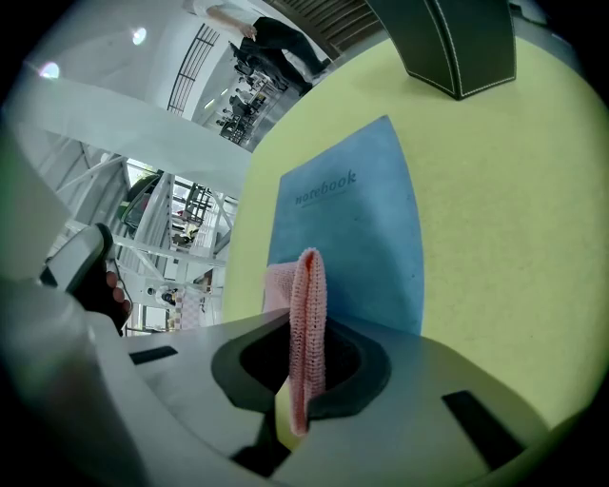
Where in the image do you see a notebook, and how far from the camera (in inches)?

(358, 234), 3.9 inches

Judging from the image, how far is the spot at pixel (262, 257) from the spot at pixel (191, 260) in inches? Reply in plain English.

That's roughly 28.0 inches.

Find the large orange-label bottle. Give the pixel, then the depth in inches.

I can't spot any large orange-label bottle.

